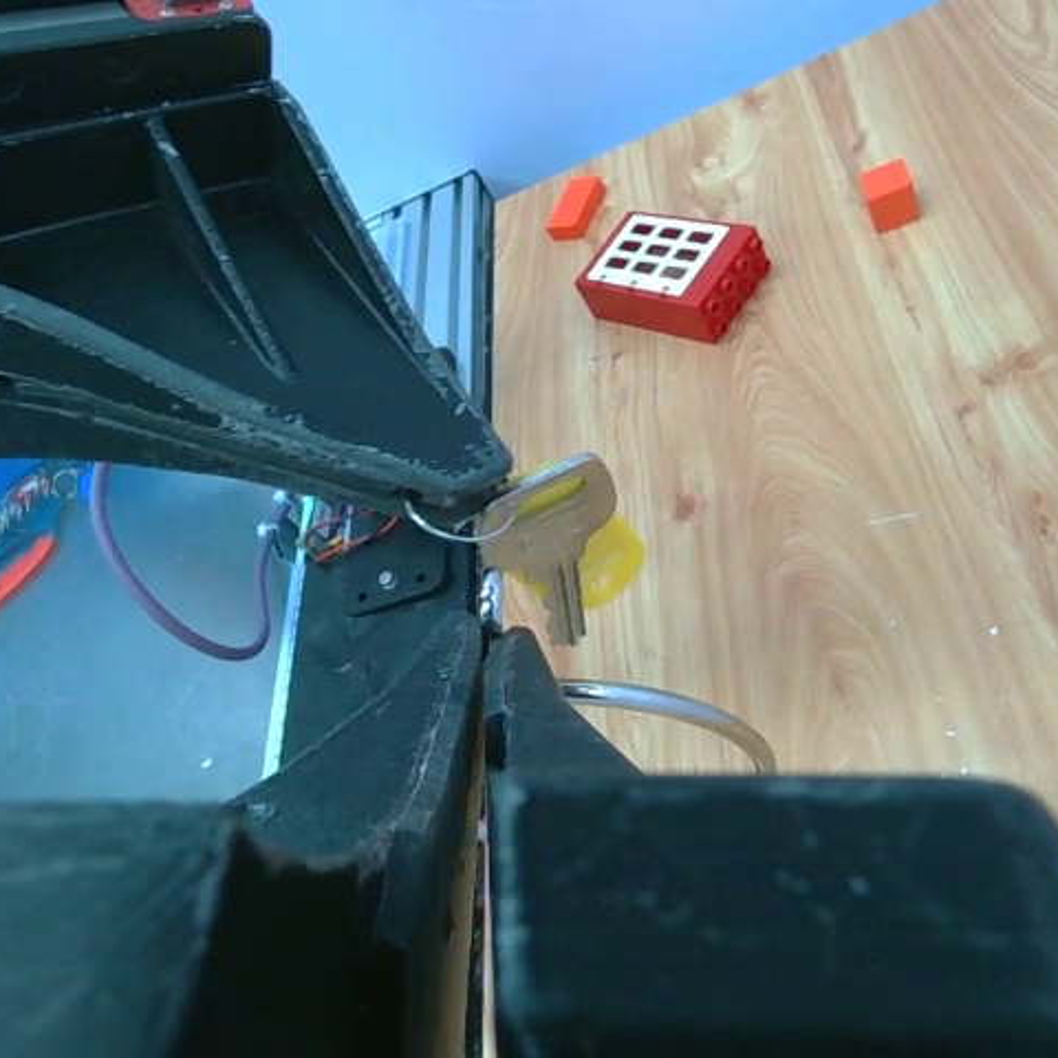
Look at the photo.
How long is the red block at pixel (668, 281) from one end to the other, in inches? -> Roughly 4 inches
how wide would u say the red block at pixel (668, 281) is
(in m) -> Roughly 0.07 metres
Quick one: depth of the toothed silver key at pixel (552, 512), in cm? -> Roughly 15 centimetres
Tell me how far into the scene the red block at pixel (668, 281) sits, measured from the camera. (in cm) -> Roughly 55 centimetres
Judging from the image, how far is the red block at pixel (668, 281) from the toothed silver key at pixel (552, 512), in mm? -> Roughly 424 millimetres
